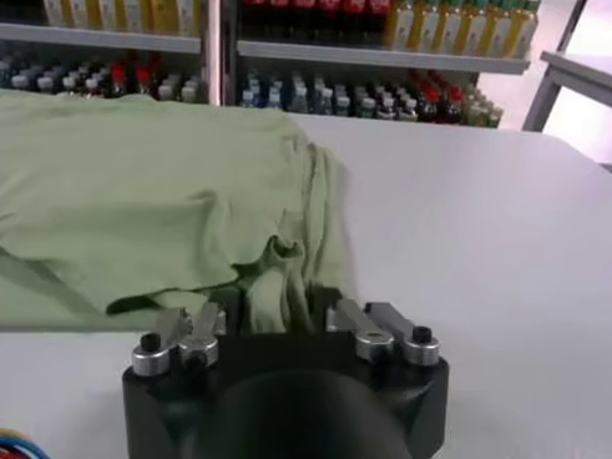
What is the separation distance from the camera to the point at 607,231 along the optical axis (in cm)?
34.0

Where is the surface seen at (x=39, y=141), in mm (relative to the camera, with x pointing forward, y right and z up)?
(361, -241, 79)

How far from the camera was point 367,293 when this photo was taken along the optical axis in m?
0.247

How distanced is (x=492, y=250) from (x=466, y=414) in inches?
5.75

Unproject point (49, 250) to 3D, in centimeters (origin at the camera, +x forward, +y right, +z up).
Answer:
(23.2, -14.9, -1.2)

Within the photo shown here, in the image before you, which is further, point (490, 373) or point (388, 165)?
point (388, 165)

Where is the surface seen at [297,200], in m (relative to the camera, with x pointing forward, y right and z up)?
(0.319, -0.007, 0.022)

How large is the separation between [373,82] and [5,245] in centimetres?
140.1

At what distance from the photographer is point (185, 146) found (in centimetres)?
38.0

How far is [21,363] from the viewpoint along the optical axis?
180 millimetres

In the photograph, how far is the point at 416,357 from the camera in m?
0.174

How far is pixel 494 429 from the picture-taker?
18.3 centimetres

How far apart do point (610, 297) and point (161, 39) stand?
1.191 meters

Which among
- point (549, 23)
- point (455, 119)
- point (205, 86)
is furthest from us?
point (549, 23)

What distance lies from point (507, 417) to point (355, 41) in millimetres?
1206

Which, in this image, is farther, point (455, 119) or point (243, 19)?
point (455, 119)

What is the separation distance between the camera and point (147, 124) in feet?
1.358

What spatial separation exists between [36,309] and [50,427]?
2.78 inches

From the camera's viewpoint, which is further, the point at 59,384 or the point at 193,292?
the point at 193,292

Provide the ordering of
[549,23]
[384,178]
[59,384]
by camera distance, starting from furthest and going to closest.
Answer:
[549,23] > [384,178] > [59,384]

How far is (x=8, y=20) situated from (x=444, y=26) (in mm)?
1209

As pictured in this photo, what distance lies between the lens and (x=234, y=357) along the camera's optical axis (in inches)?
6.75

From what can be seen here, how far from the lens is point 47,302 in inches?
8.29
